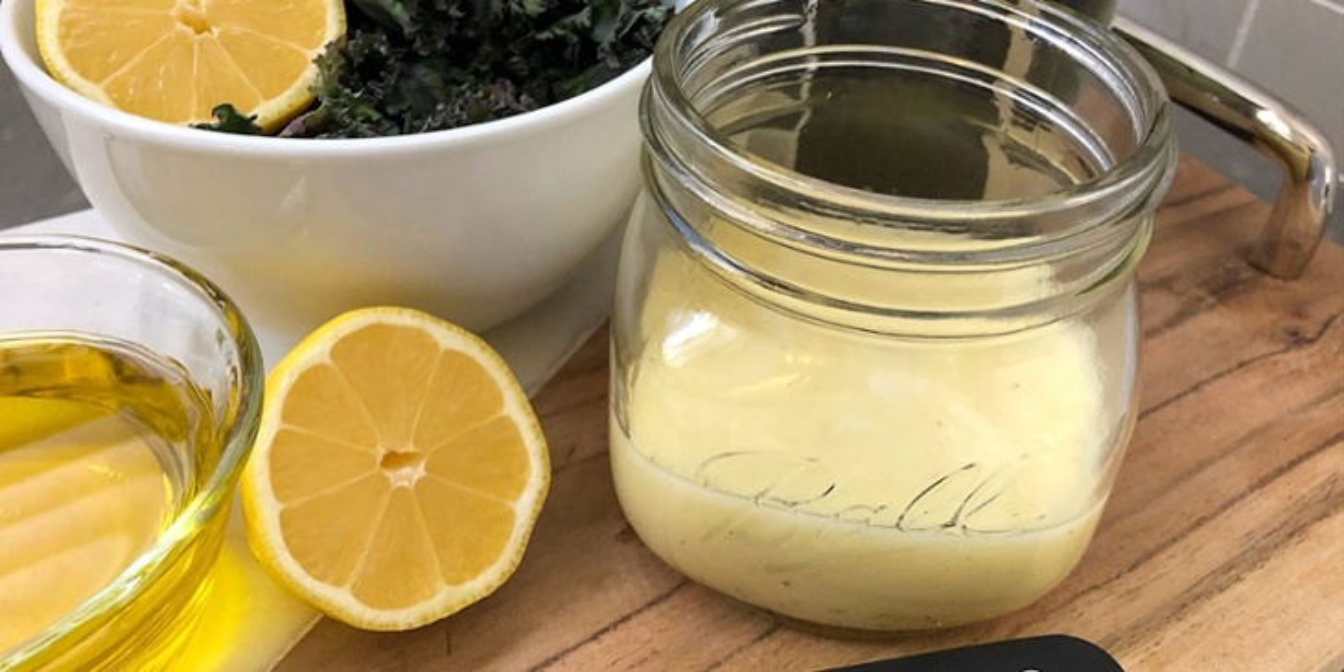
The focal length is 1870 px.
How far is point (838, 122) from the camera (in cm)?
37.1
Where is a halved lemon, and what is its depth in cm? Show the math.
Position in the image: (394, 470)
Opposite edges: (369, 628), (417, 312)
Apparent size = √((417 - 369)² + (628 - 312)²) = 320 px
Actual size ≈ 5.8 cm
Distance from the camera = focal length × actual size / apparent size = 1870 × 5.8 / 320 = 33.9 cm
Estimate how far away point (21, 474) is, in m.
0.339
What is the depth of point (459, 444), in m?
0.345
